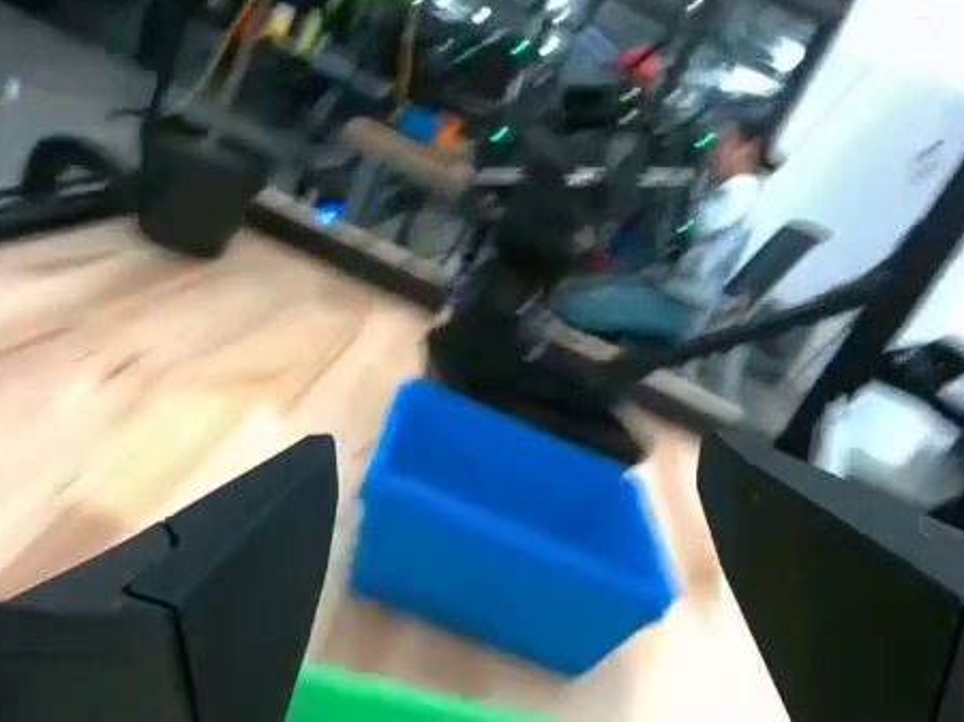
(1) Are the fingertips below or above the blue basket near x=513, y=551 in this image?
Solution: Above
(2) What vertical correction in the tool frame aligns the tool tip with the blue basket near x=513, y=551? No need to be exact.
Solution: Down: 13 cm
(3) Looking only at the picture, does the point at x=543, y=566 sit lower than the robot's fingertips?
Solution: Yes
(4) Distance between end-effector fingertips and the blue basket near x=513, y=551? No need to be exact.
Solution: About 20 cm
